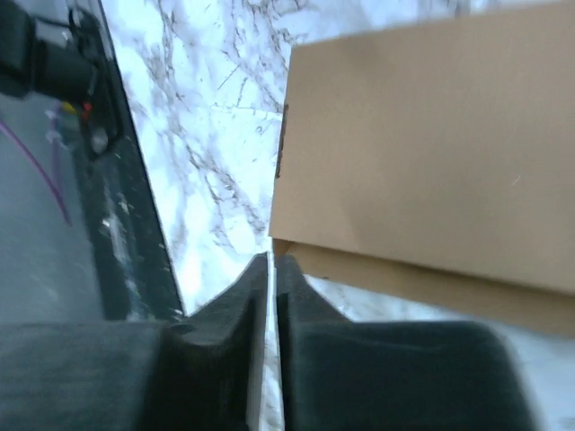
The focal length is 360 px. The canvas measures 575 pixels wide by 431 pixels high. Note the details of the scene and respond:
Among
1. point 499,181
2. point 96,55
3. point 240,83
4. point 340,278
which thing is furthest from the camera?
point 96,55

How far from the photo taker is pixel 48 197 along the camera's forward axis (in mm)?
500

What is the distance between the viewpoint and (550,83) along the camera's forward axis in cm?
15.4

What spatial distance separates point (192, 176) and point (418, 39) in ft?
0.733

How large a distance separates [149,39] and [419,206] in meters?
0.358

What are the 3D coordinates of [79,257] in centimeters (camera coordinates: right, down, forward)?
(-26.3, 5.0, 44.0)

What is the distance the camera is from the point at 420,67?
18.7 cm

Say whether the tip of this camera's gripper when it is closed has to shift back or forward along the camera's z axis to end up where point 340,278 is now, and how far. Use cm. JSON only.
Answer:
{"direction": "forward", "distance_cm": 6.8}

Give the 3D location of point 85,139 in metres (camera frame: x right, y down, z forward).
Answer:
(-0.256, -0.097, 0.440)

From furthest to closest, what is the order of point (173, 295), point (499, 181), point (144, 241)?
point (144, 241) > point (173, 295) > point (499, 181)

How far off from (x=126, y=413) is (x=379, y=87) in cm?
20.3

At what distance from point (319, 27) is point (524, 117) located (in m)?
0.166

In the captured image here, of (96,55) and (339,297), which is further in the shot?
(96,55)

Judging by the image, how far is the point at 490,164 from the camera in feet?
0.543

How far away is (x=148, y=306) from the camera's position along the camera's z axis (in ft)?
1.180

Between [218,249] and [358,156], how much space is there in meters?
0.158

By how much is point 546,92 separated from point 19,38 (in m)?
0.446

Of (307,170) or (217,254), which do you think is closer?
(307,170)

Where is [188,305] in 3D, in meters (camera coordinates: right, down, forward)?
(-0.093, 0.082, 0.326)

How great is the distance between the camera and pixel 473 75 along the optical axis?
0.172 m

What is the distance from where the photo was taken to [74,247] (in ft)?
1.473

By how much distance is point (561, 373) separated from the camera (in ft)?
0.566

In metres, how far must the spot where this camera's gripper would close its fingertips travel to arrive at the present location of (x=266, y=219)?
0.133

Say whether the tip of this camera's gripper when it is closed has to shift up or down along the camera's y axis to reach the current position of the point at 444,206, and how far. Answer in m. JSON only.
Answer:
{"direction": "up", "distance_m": 0.023}

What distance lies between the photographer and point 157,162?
0.365 metres

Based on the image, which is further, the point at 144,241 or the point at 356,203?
the point at 144,241

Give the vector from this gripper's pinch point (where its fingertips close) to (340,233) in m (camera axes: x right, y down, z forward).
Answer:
(0.037, -0.008, 0.058)
